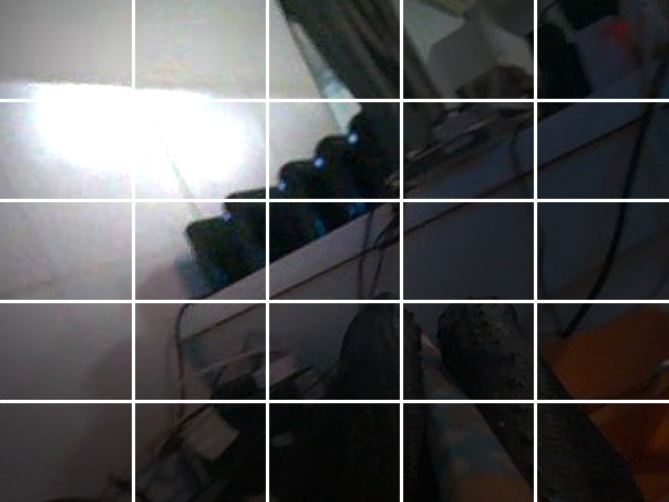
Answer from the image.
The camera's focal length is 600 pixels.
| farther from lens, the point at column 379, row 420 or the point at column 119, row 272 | point at column 119, row 272 |
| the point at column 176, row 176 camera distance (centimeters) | 96 |
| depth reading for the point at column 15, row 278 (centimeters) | 71 |
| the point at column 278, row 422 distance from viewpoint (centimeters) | 64 |
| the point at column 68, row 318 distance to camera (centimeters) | 74 |
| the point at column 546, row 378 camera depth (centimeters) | 7 |
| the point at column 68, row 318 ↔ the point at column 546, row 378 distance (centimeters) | 76 |
